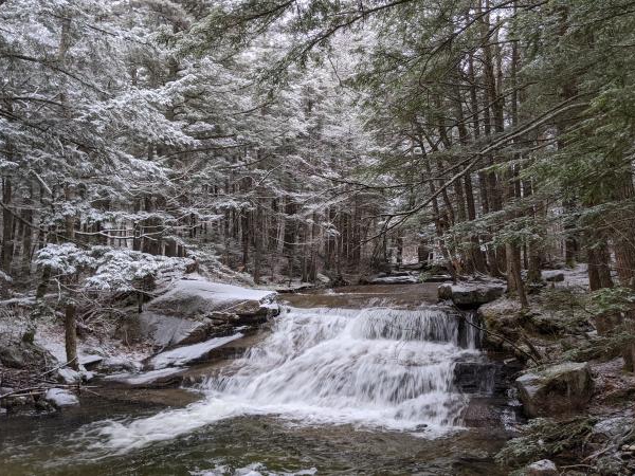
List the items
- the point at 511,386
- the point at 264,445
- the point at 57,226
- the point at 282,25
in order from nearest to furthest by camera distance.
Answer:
the point at 282,25
the point at 264,445
the point at 511,386
the point at 57,226

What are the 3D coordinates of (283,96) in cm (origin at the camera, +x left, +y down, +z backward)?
(126, -518, -1617)

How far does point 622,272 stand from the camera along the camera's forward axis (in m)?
5.03

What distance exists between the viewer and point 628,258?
496cm

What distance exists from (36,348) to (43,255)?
3.13 m

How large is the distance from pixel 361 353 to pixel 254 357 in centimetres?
291

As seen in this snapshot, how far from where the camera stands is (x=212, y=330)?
13235mm

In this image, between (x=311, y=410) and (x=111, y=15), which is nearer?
(x=311, y=410)

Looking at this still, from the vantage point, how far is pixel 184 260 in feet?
36.2

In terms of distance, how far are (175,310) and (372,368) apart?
7117 mm

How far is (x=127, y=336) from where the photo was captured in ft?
44.8

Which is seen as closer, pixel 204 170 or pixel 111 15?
pixel 111 15

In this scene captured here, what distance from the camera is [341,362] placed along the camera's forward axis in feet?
34.1

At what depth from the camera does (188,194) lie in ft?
56.8

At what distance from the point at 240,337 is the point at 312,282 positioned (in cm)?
1116

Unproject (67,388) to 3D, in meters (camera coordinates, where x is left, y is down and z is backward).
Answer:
(5.26, 3.17, -9.33)

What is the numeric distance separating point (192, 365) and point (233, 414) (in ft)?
11.6

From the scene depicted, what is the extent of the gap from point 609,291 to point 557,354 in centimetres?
532

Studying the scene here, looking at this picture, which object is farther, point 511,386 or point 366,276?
point 366,276

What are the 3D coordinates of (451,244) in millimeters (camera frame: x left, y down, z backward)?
(-1494, 77, -4896)

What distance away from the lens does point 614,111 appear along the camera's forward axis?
2.74 metres

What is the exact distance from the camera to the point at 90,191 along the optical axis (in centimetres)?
1017

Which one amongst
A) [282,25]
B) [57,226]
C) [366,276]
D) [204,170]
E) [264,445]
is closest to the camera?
[282,25]
